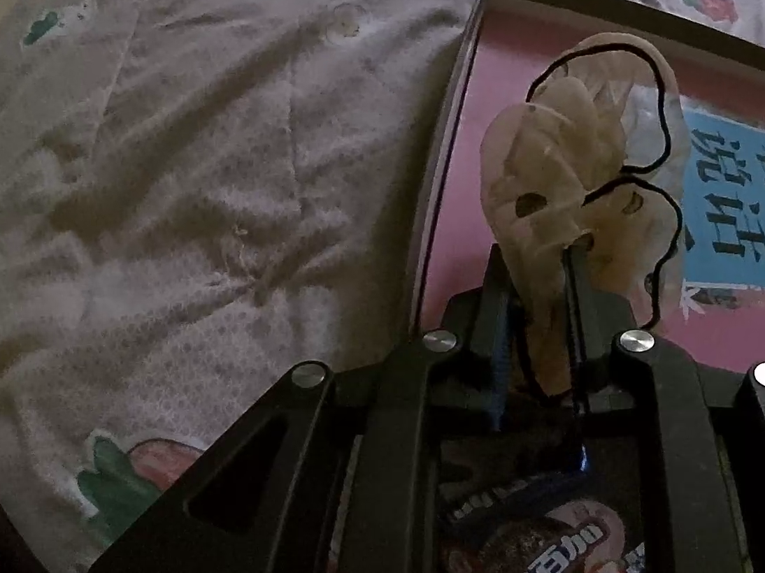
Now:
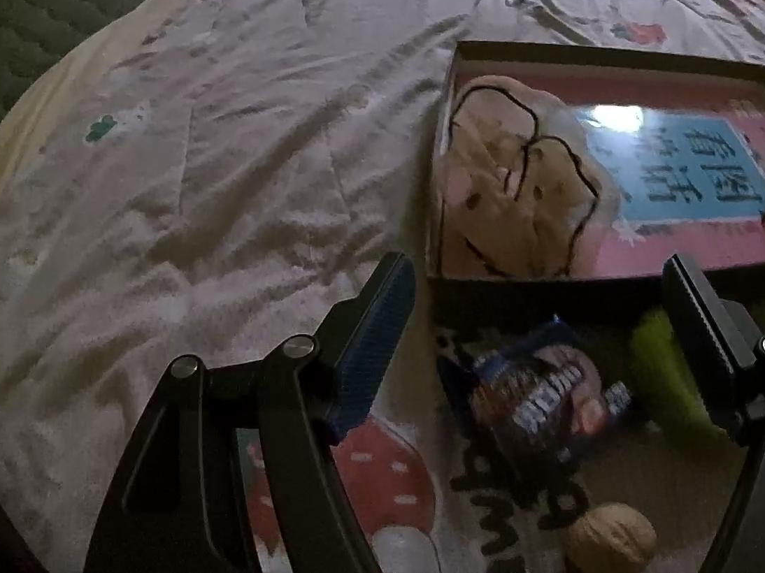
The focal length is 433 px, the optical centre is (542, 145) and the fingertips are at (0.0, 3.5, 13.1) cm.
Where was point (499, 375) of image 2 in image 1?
[492, 543]
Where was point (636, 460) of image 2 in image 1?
out of view
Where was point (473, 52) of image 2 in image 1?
out of view
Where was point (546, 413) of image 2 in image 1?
out of view
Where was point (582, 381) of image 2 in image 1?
[601, 541]
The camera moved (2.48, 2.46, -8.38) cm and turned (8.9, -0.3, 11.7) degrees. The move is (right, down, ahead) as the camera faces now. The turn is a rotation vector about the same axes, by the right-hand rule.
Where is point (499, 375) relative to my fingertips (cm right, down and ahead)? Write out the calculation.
Match in image 1: (492, 543)
Lens distortion: too large to triangulate
Estimated depth ≈ 14.0 cm
Right of the camera ≈ -1.6 cm
Down from the camera ≈ 8.3 cm
Offset = (right, down, depth) - fingertips = (-1.6, 8.3, 14.0) - (0.0, 3.5, 13.1) = (-1.6, 4.8, 0.9) cm
Between the fingers? no
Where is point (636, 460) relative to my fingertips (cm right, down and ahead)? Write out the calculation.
Match in image 1: out of view, so can't triangulate
Estimated depth ≈ 13.9 cm
Right of the camera ≈ 3.8 cm
Down from the camera ≈ 12.8 cm
Offset = (right, down, depth) - fingertips = (3.8, 12.8, 13.9) - (0.0, 3.5, 13.1) = (3.8, 9.3, 0.8) cm
Between the fingers? no
